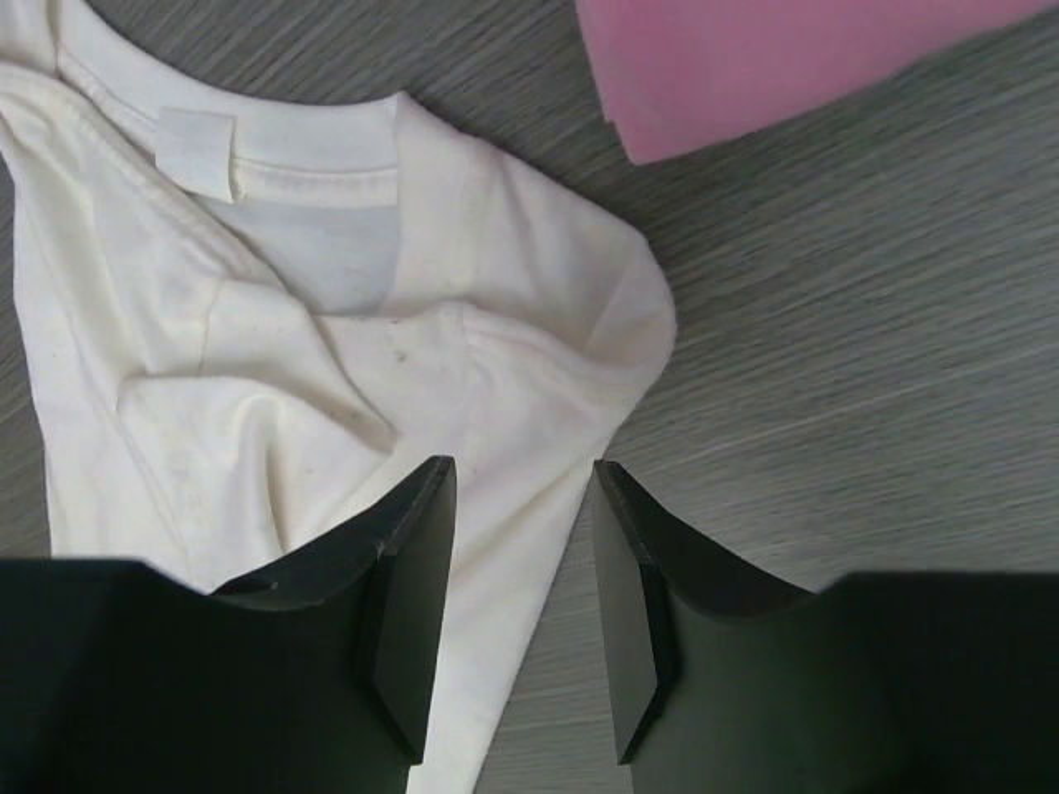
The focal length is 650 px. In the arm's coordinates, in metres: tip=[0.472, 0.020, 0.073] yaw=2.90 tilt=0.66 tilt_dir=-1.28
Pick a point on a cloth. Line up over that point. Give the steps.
Cloth: pixel (282, 305)
Going straight down, the gripper lands at: (584, 408)
Offset right in the image ≈ -0.106 m
Offset up in the image ≈ 0.024 m
Image right, in the arm's axes = (cos(yaw), sin(yaw)) = (cos(2.90), sin(2.90)) = (-0.971, 0.239)
Image up, in the arm's axes = (-sin(yaw), cos(yaw)) = (-0.239, -0.971)
Move = offset right · image right + offset up · image up = -0.106 · (-0.971, 0.239) + 0.024 · (-0.239, -0.971) = (0.097, -0.049) m
New position = tip + move = (0.472, 0.020) + (0.097, -0.049) = (0.569, -0.029) m
Distance to move = √(0.097² + (-0.049)²) = 0.109 m
Lined up to begin with (within 0.02 m)? 0.109 ≥ 0.02, so no
